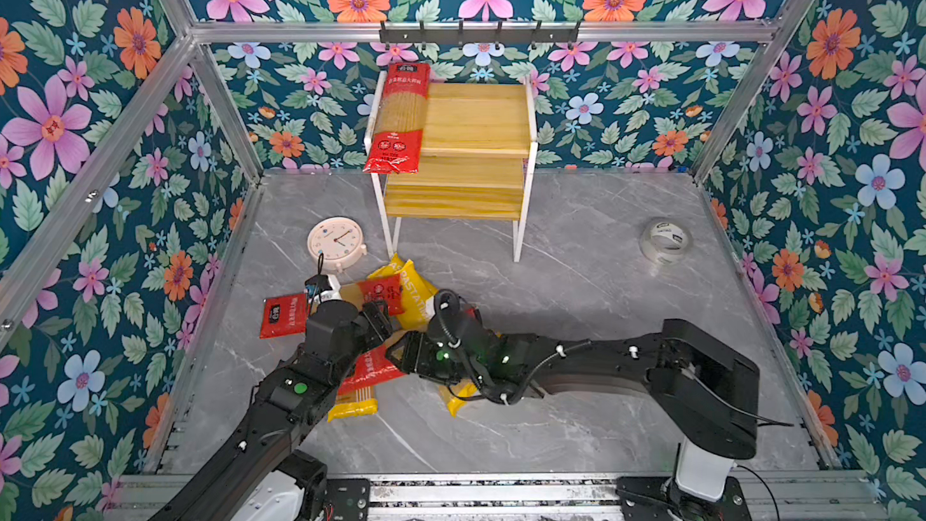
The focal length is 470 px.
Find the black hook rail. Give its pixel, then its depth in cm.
(422, 35), 93.6 cm
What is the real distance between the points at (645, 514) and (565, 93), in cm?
84.0
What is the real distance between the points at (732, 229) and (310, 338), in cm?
102.8
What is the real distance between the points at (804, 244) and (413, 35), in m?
0.876
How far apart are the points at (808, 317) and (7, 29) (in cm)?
136.9
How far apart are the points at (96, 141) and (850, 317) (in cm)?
129.9
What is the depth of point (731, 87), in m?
1.069
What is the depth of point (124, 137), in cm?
75.6
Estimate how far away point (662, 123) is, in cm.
115.8
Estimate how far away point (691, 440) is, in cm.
49.8
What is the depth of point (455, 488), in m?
0.784
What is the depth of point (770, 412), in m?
0.865
